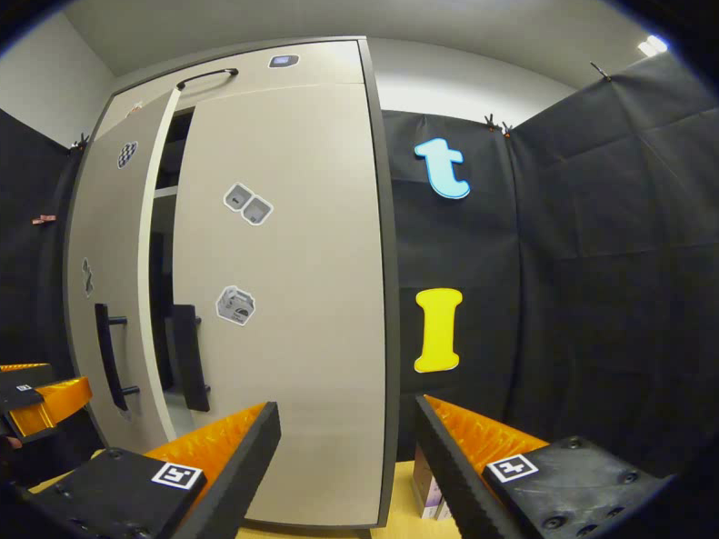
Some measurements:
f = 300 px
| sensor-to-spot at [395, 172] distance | 38 inches. |
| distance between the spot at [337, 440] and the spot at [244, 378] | 5 inches. |
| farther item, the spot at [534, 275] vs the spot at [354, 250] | The spot at [534, 275]. |
